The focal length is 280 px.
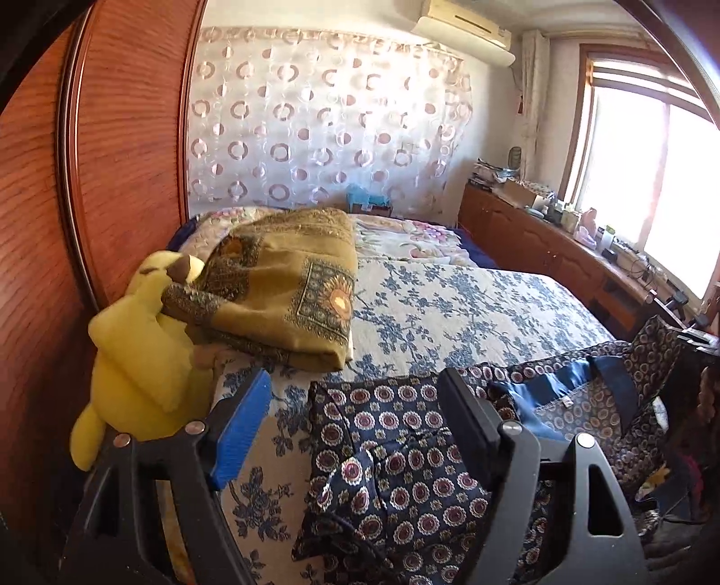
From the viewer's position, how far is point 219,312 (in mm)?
213

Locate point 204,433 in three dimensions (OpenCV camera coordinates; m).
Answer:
(-0.044, 0.038, 0.067)

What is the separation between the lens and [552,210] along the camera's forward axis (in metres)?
1.503

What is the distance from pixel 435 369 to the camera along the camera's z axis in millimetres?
275

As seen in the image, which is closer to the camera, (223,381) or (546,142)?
(223,381)

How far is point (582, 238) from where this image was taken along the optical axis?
1220mm

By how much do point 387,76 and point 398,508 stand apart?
223.4cm

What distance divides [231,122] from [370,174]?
111.5 centimetres

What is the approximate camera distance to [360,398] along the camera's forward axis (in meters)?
0.203

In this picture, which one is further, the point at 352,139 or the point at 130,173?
the point at 352,139

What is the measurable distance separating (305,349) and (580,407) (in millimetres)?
307

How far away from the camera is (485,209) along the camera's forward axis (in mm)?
1872

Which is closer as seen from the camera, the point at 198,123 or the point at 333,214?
the point at 333,214

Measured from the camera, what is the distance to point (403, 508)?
0.126 m

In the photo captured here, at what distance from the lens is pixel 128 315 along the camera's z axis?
31.0 cm

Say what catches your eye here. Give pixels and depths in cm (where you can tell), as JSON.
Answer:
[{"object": "sheer curtain", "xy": [324, 117], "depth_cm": 163.6}, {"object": "blue-flowered white quilt", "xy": [450, 305], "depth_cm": 37.5}, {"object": "bright window", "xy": [653, 158]}, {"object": "low wooden cabinet", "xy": [540, 242], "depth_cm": 141.4}, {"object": "air conditioner", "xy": [467, 32]}]

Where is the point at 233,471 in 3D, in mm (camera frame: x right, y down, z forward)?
(-36, 50, 67)

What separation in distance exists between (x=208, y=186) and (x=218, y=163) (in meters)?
0.191
